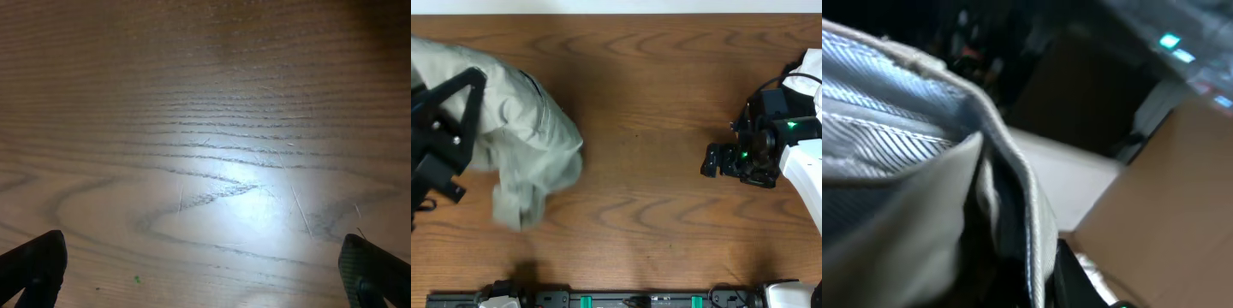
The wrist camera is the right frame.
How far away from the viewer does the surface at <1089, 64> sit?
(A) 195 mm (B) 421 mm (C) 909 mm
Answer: C
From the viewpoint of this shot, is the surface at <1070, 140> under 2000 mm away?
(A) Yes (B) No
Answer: A
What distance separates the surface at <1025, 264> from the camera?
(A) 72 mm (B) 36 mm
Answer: A
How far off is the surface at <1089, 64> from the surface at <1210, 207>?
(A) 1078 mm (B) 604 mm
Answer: B
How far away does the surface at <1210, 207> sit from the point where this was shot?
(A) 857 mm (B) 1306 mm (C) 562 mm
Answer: A
